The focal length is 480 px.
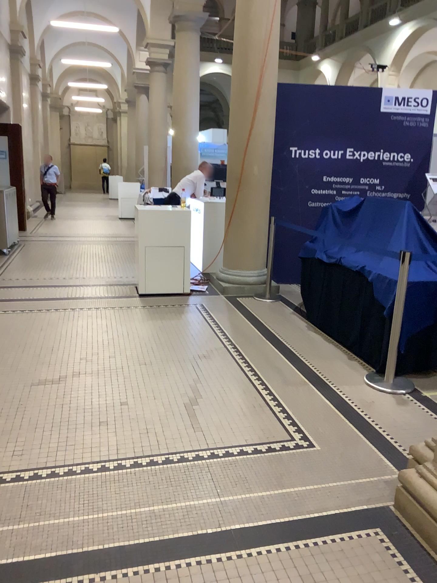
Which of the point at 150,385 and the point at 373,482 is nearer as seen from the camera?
the point at 373,482

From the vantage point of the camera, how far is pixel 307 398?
10.3 feet

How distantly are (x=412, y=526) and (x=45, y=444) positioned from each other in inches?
70.8

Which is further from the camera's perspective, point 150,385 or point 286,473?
point 150,385

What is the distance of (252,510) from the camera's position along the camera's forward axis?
82.8 inches

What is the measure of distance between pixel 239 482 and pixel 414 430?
115 centimetres

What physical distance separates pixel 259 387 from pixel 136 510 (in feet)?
4.55

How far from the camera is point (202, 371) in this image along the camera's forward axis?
352 centimetres

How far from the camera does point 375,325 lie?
12.1ft

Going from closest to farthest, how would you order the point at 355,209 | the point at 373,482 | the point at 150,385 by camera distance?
the point at 373,482, the point at 150,385, the point at 355,209

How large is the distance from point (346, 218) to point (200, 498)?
3137 millimetres

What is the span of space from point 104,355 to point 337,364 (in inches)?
70.1

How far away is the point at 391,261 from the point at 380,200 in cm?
86

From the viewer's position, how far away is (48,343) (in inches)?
154

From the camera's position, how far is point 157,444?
2.58 meters

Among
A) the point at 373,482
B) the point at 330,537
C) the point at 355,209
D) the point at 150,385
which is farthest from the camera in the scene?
the point at 355,209

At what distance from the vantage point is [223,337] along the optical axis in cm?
421

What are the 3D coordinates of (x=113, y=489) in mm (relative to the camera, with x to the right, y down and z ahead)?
(-473, 931, 2207)

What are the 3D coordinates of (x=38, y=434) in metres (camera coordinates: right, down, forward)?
(-0.97, 0.81, 2.63)

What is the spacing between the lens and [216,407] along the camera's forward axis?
3.00 meters

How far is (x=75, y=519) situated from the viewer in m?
2.02

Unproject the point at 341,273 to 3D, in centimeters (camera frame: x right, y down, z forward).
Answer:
(108, -10, 423)
